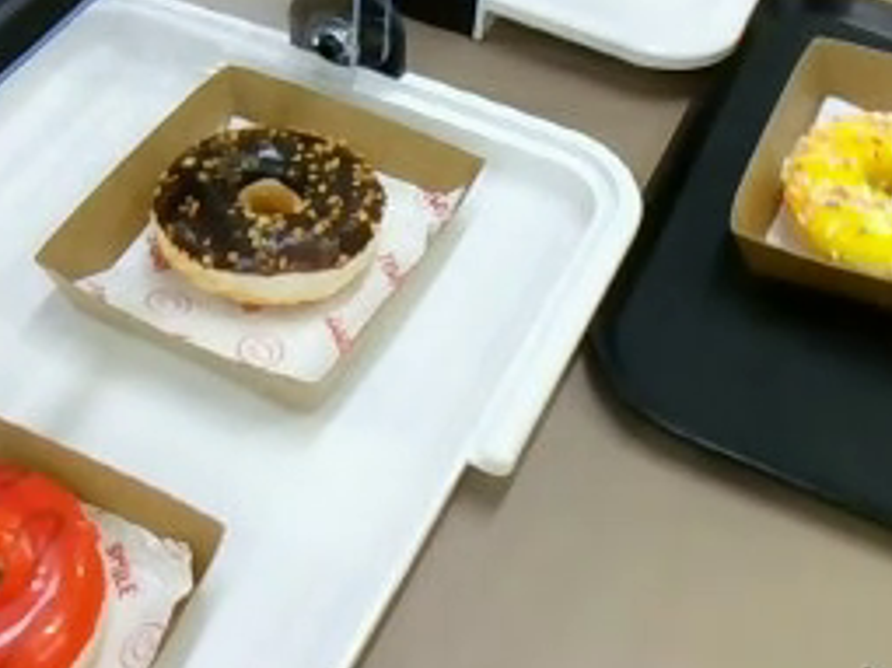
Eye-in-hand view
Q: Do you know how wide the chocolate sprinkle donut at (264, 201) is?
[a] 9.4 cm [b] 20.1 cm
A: a
